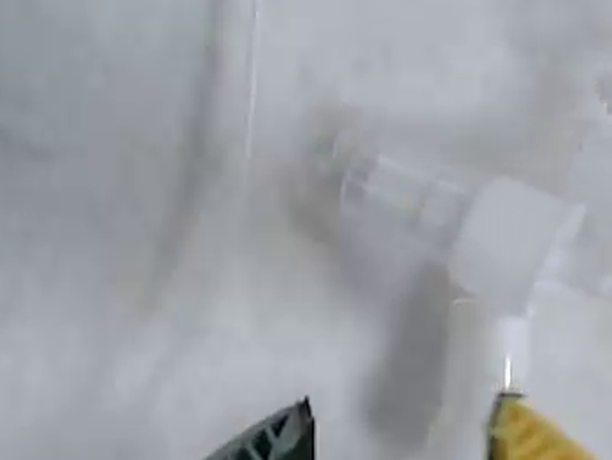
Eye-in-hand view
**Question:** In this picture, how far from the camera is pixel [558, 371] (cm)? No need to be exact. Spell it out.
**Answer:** Sixteen centimetres

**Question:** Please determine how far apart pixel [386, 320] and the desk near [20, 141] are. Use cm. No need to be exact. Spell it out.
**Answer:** Eight centimetres

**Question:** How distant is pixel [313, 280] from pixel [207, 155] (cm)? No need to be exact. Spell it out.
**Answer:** Three centimetres

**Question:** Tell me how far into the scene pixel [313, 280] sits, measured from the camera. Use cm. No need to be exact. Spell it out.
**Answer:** Sixteen centimetres

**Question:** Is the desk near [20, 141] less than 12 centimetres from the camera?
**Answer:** No

